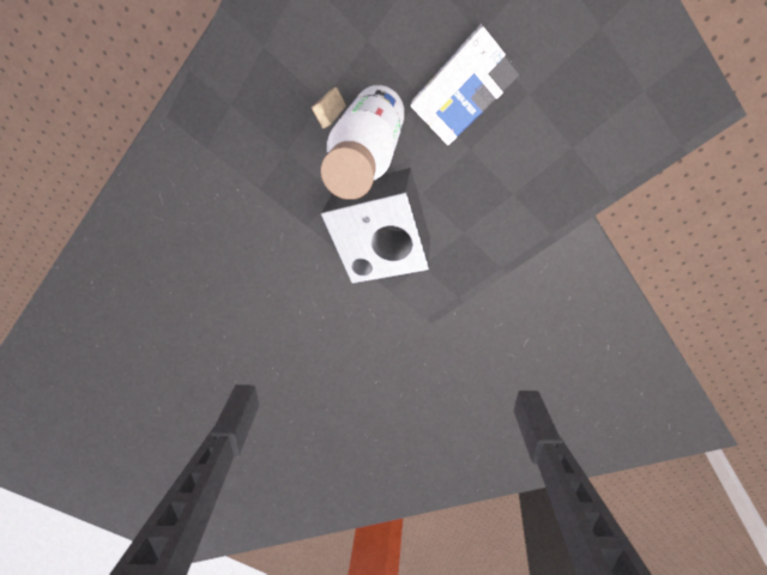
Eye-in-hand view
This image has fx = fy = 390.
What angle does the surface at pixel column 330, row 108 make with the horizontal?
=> 90 deg
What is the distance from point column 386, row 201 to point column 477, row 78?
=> 10.9 centimetres
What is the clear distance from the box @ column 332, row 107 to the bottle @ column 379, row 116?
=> 0.7 centimetres
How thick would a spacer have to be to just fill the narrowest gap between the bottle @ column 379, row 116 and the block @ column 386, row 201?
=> 3.0 centimetres
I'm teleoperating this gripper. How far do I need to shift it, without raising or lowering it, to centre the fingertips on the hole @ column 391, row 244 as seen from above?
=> 5.8 centimetres
